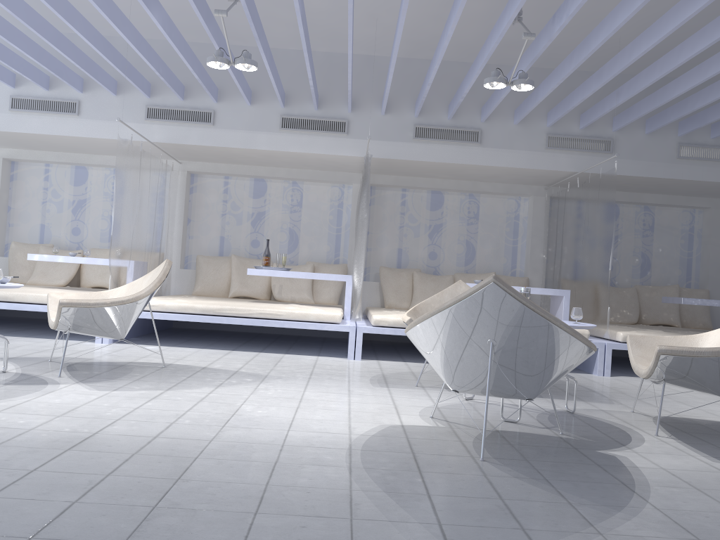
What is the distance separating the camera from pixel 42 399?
311 centimetres

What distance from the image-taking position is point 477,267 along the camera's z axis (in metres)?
7.74

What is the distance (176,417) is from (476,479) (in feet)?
4.70

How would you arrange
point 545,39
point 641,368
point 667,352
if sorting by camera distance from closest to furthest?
point 667,352
point 641,368
point 545,39

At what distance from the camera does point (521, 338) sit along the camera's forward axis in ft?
8.65

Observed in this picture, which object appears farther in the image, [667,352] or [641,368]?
[641,368]

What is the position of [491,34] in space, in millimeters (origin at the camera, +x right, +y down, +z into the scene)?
(968, -1727, 4578)

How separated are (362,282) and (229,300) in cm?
174

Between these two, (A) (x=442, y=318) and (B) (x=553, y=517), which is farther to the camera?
(A) (x=442, y=318)

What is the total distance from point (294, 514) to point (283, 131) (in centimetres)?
522

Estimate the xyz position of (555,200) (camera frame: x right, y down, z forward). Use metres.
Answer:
(2.25, -0.80, 7.17)

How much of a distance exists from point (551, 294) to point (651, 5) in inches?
108

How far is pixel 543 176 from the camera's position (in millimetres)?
6933

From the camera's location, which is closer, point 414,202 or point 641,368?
point 641,368

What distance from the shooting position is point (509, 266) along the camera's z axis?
775 cm

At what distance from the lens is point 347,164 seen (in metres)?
7.00

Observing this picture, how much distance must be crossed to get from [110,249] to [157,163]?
1.50 metres

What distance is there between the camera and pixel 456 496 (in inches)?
81.2

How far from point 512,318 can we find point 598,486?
0.71 m

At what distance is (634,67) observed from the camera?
6.42 meters

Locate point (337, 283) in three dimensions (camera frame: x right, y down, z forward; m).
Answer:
(-0.27, 0.16, 7.39)

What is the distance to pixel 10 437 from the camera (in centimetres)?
240

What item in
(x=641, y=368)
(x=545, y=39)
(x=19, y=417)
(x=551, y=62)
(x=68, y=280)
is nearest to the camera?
(x=19, y=417)
